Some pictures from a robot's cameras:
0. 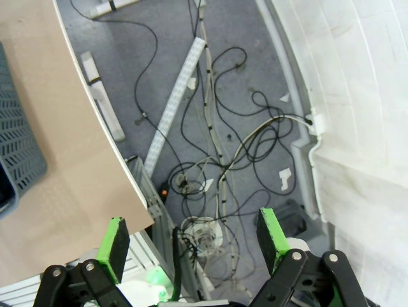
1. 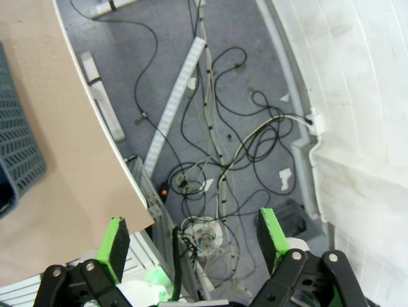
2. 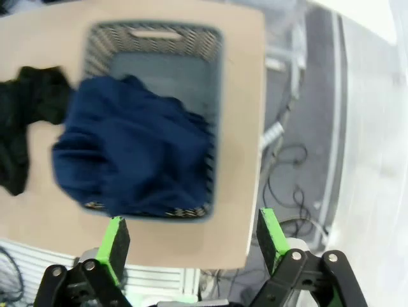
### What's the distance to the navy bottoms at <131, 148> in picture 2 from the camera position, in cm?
25.5 centimetres.

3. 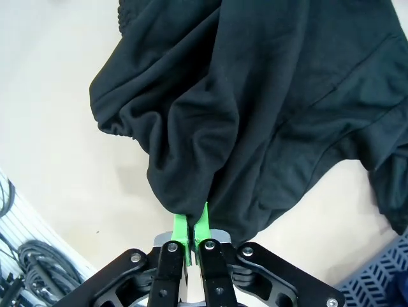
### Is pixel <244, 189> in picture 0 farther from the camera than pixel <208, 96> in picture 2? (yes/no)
Yes.

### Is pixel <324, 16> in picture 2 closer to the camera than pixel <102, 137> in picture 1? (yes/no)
No.

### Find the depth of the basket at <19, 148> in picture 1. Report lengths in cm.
26.4 centimetres.

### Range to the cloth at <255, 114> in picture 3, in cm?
13.0 centimetres.

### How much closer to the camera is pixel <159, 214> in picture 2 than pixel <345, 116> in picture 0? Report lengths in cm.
70.1 centimetres.

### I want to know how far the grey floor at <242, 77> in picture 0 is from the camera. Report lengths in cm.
125.3 centimetres.

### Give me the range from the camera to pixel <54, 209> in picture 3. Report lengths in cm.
20.7 centimetres.

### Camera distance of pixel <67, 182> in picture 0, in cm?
35.2 centimetres.

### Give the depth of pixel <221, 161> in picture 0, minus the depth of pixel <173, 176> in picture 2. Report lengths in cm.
102.4 centimetres.

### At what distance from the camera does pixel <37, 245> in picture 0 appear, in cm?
36.3 centimetres.

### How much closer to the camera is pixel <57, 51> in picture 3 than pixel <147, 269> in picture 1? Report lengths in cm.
42.3 centimetres.

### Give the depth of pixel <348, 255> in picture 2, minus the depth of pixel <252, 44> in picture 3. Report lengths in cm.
108.2 centimetres.

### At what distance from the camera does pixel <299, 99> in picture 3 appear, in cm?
14.6 centimetres.

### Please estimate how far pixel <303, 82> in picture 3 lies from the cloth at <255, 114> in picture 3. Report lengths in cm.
4.7 centimetres.

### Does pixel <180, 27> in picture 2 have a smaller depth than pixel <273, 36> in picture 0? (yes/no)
Yes.

